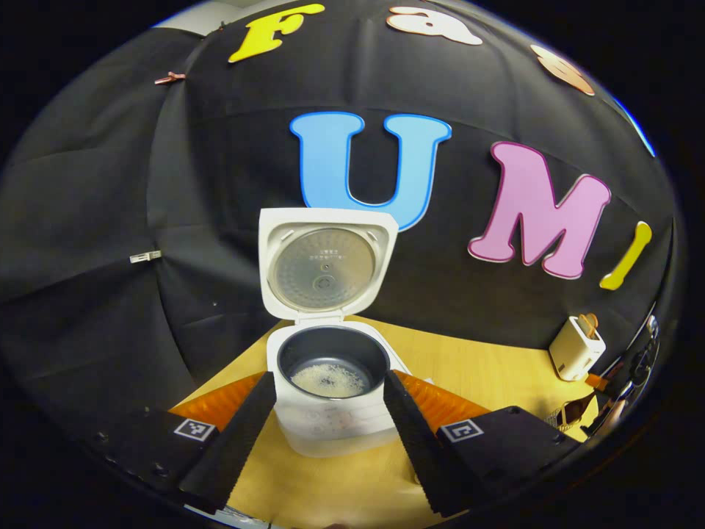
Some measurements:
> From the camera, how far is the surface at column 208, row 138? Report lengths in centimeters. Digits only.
50.5
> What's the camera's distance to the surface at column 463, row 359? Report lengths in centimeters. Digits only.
59.7
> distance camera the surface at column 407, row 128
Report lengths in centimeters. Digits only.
38.8
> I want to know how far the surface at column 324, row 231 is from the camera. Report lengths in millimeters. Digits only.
380
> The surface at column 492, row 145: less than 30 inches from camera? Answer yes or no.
Yes
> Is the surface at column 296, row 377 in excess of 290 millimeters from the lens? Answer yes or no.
Yes
